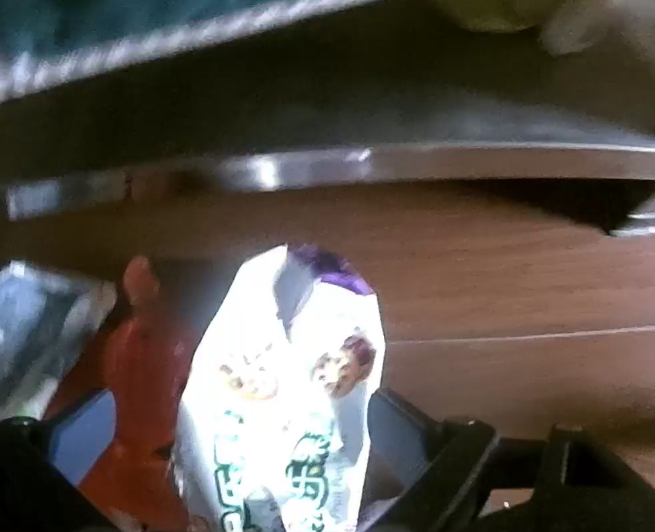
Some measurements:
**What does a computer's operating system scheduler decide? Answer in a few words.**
Which task runs next

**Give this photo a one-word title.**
Grasp

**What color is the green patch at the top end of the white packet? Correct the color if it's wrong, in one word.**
Purple

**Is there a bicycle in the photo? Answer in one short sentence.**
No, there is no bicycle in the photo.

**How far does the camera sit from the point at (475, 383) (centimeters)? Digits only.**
25.4

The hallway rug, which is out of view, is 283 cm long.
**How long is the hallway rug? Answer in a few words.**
283 cm

